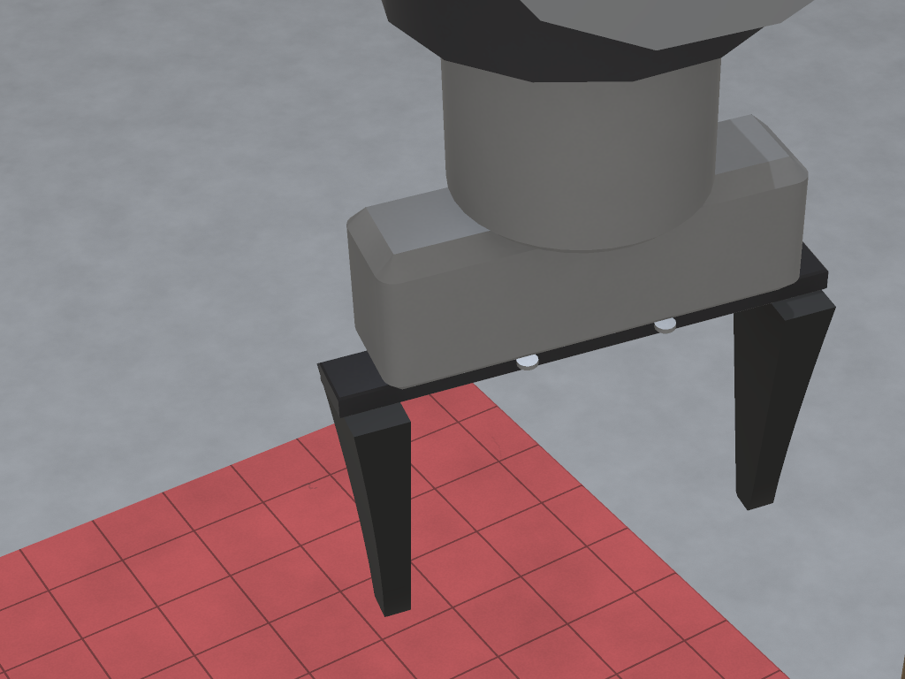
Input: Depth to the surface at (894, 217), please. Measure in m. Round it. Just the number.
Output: 2.4
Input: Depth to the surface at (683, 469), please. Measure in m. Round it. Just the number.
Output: 2.0
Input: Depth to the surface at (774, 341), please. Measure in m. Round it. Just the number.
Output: 0.5
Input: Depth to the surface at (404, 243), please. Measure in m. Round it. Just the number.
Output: 0.4
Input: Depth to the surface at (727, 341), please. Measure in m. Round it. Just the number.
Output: 2.2
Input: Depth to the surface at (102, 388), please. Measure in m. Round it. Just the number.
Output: 2.1
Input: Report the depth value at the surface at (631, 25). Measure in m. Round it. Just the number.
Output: 0.4
